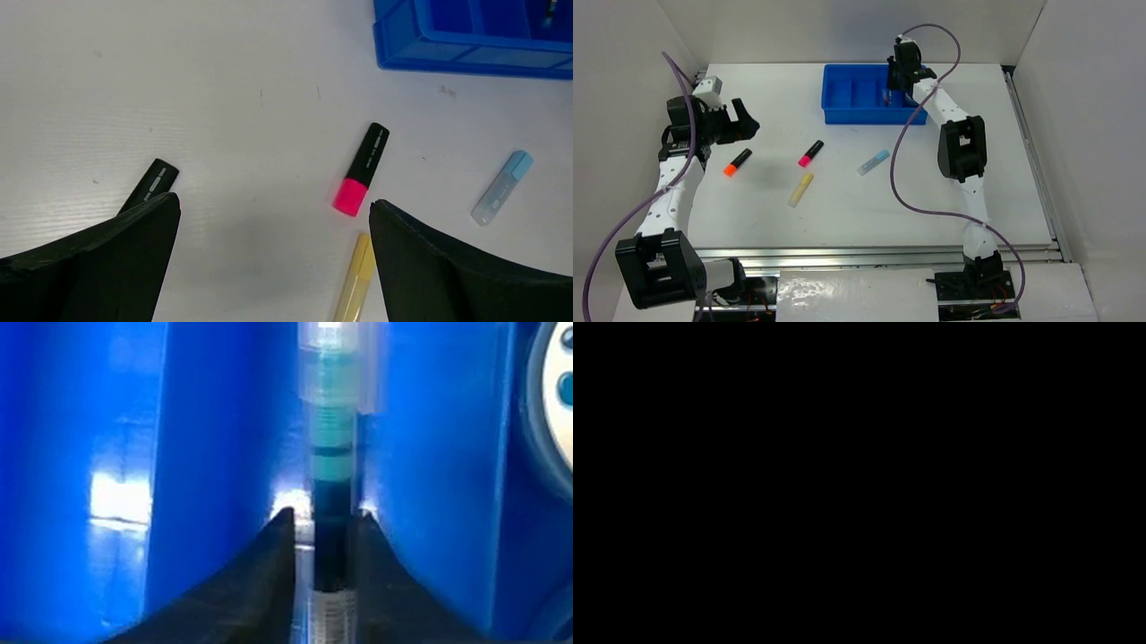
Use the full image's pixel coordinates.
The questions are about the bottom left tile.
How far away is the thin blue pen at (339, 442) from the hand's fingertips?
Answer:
about 27 millimeters
